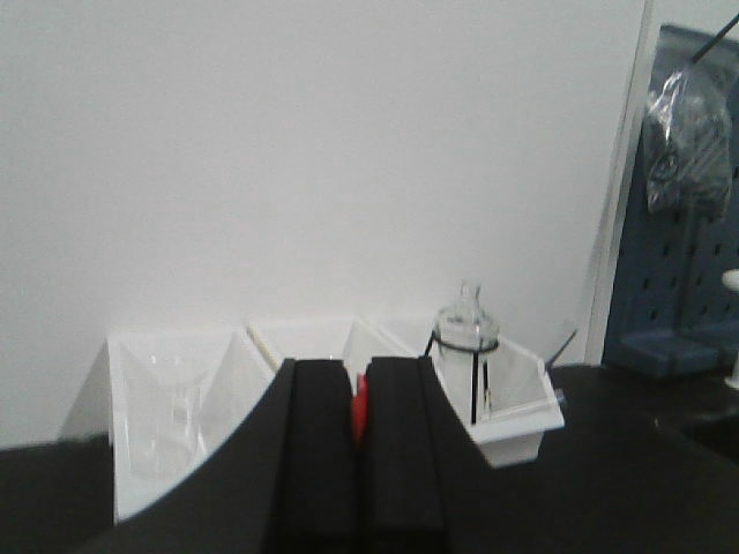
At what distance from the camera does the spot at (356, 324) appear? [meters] About 0.768 m from the camera.
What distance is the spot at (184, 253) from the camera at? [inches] The depth is 26.1 in.
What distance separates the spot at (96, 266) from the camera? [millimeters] 627 mm from the camera.
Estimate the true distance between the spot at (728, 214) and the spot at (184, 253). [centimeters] Estimated: 93.6 cm.
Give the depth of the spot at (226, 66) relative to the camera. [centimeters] 63.9 cm.
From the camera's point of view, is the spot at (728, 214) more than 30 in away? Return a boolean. true
